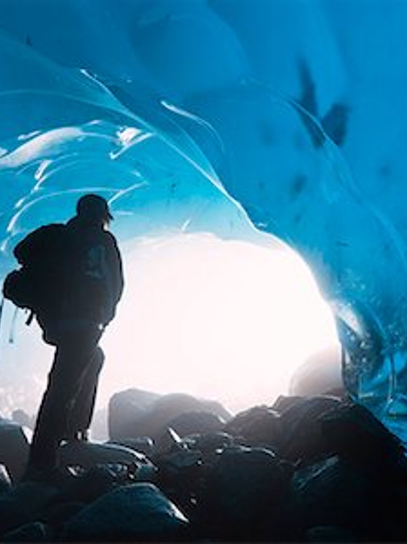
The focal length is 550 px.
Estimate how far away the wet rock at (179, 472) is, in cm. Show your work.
Edges: (181, 449), (181, 495)
Real size ≈ 24.3 cm
Apparent size = 495 - 449 = 46 px
Depth = focal length · real size / apparent size = 550 · 24.3 / 46 = 290.5 cm
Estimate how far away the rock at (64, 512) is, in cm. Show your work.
Edges: (80, 500), (47, 534)
Real size ≈ 21.6 cm
Apparent size = √((80 - 47)² + (534 - 500)²) = 47 px
Depth = focal length · real size / apparent size = 550 · 21.6 / 47 = 252.8 cm
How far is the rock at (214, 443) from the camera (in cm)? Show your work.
Edges: (195, 447), (234, 439)
Real size ≈ 28.6 cm
Apparent size = √((234 - 195)² + (447 - 439)²) = 40 px
Depth = focal length · real size / apparent size = 550 · 28.6 / 40 = 393.2 cm
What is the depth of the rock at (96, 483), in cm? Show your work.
Edges: (62, 489), (129, 475)
Real size ≈ 35.7 cm
Apparent size = √((129 - 62)² + (489 - 475)²) = 68 px
Depth = focal length · real size / apparent size = 550 · 35.7 / 68 = 288.8 cm
